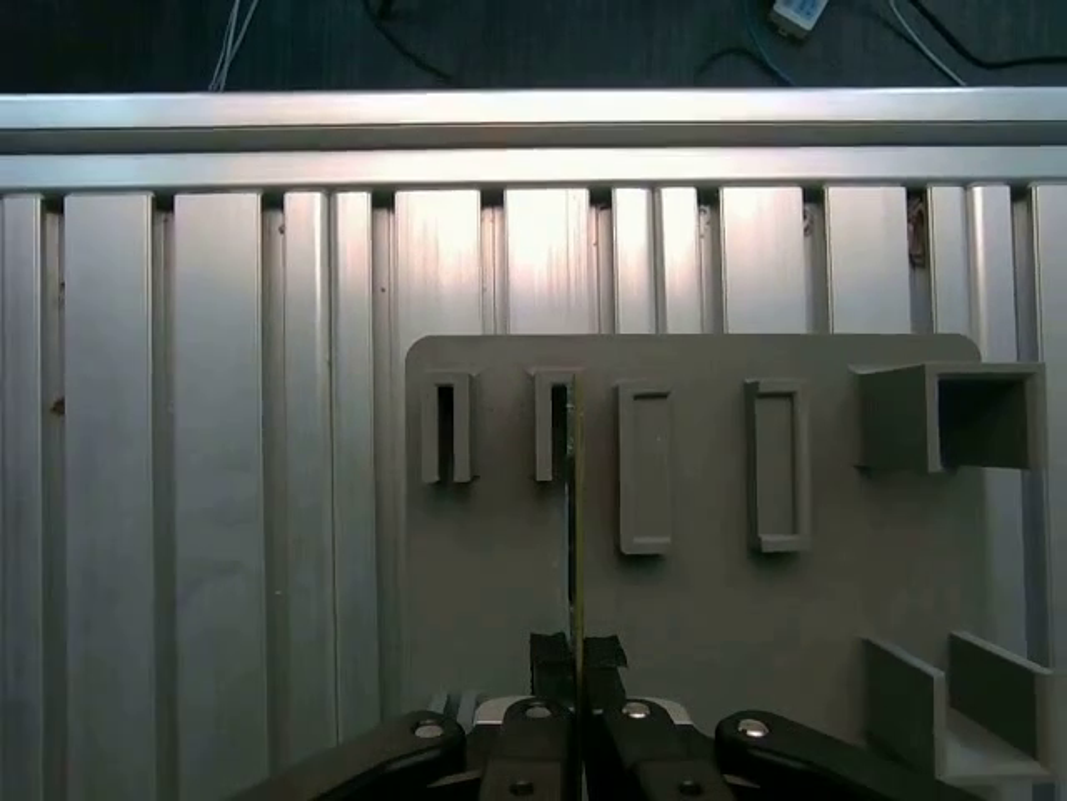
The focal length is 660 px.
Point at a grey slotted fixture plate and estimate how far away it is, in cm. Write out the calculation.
Position in the image: (746, 554)
Edges: (405, 558), (982, 558)
Size in the image = 982 - 405 = 577 px
True size ≈ 20.7 cm
Depth = focal length * true size / size in the image = 660 * 20.7 / 577 = 23.7 cm
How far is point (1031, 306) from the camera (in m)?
0.248
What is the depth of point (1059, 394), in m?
0.245
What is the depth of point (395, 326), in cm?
24.1
